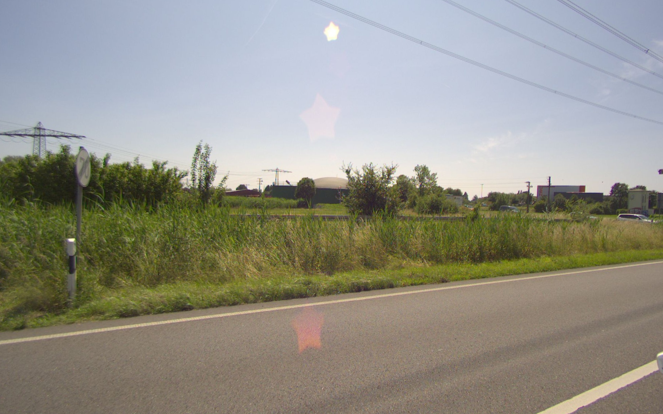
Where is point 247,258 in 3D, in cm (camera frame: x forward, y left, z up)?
(867, 205, -122)

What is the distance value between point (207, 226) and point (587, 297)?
8102 mm

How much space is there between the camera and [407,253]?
11.2 meters

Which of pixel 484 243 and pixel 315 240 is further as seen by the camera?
pixel 484 243

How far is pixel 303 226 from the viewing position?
900 centimetres

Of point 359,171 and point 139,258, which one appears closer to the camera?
point 139,258

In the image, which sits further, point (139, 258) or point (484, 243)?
point (484, 243)

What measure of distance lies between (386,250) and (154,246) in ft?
21.0

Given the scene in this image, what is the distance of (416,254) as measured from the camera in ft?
36.6

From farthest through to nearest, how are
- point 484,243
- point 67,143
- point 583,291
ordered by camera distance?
point 67,143 > point 484,243 > point 583,291

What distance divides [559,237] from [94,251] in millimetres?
16275

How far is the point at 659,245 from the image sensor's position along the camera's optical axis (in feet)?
60.9

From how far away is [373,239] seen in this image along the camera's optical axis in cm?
1054

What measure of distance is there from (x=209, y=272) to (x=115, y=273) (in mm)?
1863

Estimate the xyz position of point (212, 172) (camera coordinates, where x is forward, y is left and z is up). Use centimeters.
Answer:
(1624, 544, 151)

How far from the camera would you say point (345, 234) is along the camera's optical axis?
10.0 m

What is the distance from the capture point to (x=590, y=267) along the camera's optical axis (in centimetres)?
1066

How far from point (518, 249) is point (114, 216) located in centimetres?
1292

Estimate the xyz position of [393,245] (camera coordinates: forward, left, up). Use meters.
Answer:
(11.27, -1.95, -1.18)

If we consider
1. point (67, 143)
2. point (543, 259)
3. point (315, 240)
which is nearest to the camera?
point (315, 240)

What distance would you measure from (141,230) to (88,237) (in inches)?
40.1

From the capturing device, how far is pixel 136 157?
13.9 m

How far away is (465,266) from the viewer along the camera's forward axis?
9.59 m
